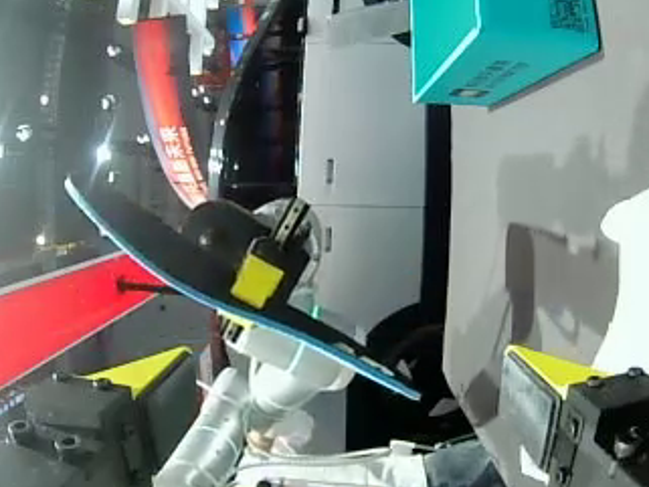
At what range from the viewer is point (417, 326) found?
9.072 feet

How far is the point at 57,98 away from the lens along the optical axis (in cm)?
528.3

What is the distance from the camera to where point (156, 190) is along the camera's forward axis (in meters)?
6.90

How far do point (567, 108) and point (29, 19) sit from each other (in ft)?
22.10

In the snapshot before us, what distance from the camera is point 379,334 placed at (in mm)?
2764

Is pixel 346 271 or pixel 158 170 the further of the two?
pixel 158 170

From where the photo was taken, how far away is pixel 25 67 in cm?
458.6

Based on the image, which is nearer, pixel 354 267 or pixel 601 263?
pixel 601 263

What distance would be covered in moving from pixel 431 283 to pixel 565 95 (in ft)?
7.80

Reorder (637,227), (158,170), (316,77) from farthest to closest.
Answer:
(158,170), (316,77), (637,227)

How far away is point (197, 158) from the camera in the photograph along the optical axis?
6.74 m

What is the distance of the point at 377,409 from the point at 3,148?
5.50m

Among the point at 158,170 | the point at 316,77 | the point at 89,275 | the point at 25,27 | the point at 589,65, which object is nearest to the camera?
the point at 589,65

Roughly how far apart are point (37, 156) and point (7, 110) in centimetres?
85.5

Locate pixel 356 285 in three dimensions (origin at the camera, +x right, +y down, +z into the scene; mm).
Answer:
(204, 271, 2718)

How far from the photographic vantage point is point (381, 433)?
2.80m

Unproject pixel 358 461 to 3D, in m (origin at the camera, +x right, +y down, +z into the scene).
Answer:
(0.114, 0.788, 1.398)

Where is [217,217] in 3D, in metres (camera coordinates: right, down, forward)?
(-0.093, -0.022, 0.365)

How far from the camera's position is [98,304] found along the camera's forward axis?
6.17 metres

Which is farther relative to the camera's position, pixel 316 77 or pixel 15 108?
pixel 15 108

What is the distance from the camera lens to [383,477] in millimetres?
1330

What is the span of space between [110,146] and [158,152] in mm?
910

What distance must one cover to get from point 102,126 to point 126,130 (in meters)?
0.45
